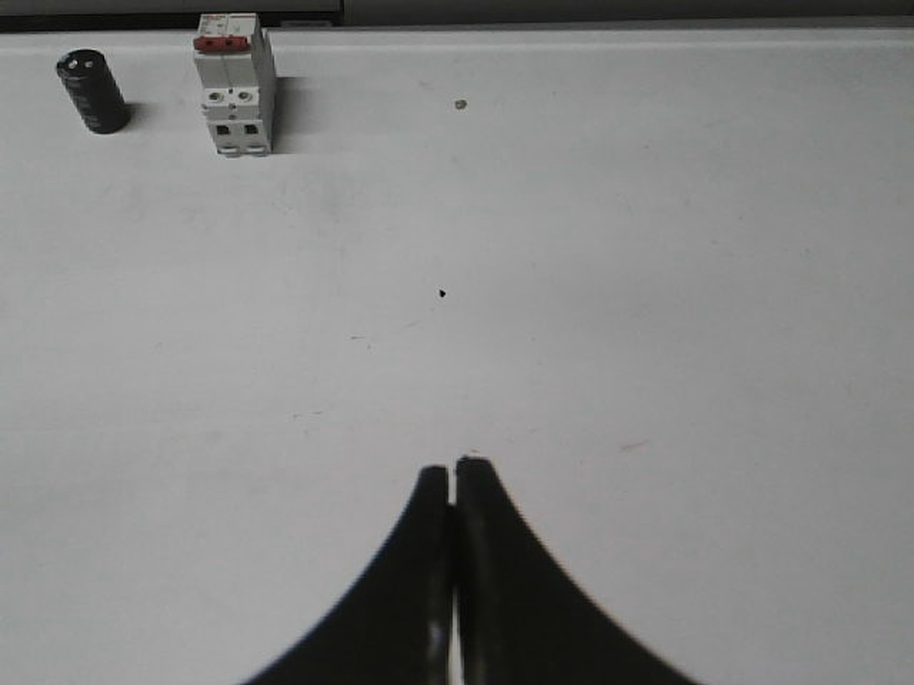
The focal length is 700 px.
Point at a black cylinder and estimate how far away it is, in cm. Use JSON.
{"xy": [92, 92], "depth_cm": 45.0}
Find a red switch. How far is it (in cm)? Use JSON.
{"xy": [236, 82], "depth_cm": 44.0}
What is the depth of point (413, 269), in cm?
42.4
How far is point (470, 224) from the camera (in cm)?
44.4
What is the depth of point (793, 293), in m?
0.421
